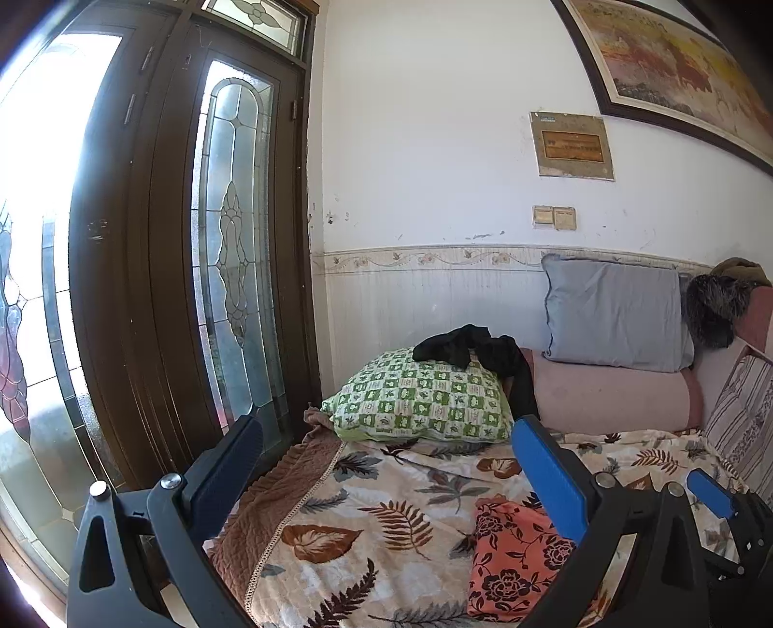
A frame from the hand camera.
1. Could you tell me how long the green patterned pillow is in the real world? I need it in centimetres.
49.2 centimetres.
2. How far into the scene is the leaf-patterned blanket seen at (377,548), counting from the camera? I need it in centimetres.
44.5 centimetres.
